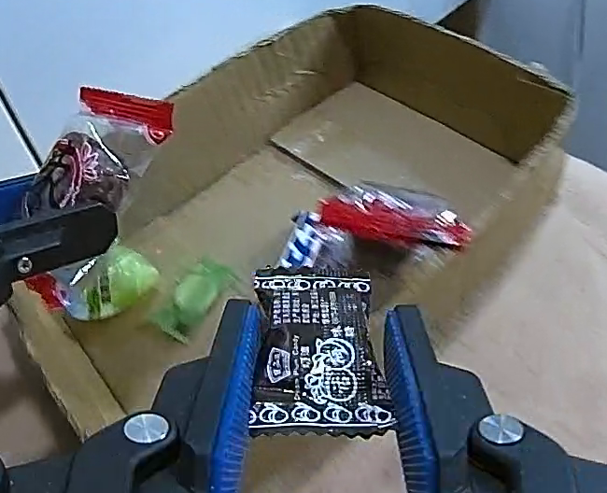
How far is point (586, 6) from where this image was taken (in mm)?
615

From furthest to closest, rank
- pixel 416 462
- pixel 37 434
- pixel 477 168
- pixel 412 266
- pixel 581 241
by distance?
pixel 477 168 > pixel 581 241 > pixel 37 434 > pixel 412 266 > pixel 416 462

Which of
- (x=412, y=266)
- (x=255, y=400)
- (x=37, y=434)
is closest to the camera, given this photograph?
(x=255, y=400)

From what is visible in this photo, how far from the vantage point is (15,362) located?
0.273m

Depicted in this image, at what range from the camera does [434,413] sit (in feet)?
0.282

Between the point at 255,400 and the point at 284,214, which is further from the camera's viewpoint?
the point at 284,214

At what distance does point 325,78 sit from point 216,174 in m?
0.093

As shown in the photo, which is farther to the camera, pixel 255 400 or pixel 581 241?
pixel 581 241

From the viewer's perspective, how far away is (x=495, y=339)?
0.811ft

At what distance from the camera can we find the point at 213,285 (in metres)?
0.277

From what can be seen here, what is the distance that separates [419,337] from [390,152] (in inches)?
8.96

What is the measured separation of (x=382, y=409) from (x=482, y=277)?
16.5cm

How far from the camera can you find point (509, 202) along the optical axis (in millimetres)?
220

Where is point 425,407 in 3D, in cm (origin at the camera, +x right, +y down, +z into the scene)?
(1.9, 2.6, 8.7)

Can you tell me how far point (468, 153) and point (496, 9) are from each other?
52.5 cm

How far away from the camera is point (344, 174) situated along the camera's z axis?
0.316 m

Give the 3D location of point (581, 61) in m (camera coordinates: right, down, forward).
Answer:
(0.371, -0.238, 0.674)

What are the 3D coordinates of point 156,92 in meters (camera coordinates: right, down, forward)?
(-0.112, -0.114, 0.414)

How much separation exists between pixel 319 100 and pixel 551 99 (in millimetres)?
152

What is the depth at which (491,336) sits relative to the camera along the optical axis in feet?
0.814

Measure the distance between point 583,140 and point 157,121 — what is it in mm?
731

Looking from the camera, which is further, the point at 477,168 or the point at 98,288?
the point at 477,168

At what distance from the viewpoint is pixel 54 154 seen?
0.194 metres
